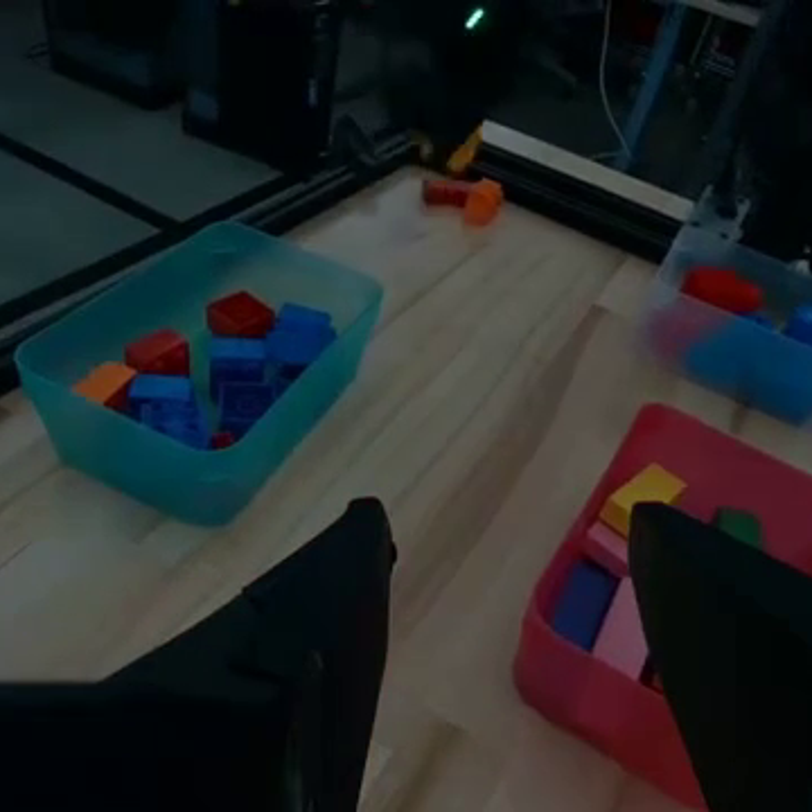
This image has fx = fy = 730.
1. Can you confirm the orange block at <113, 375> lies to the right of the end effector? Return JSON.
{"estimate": false}
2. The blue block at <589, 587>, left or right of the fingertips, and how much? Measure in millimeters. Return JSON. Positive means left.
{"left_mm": -60}
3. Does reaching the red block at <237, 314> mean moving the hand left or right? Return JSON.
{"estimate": "left"}
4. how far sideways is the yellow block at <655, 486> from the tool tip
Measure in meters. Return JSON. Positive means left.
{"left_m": -0.106}
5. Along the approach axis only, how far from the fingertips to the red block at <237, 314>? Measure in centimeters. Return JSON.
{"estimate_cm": 37.0}
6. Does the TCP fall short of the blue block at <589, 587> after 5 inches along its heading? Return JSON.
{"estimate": true}
